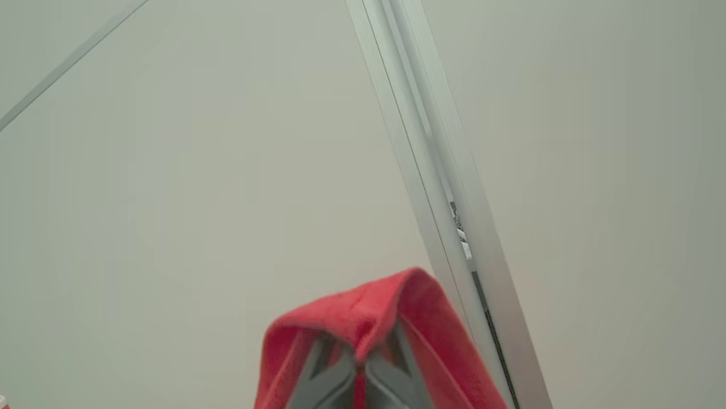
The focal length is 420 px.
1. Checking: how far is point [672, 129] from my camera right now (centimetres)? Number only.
37.1
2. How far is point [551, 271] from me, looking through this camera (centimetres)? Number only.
41.5
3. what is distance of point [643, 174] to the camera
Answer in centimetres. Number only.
38.1
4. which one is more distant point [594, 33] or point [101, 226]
point [101, 226]
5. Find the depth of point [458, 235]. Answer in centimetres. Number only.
44.7
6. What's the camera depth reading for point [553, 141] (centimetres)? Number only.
41.3
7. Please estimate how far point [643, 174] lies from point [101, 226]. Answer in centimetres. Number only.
68.3
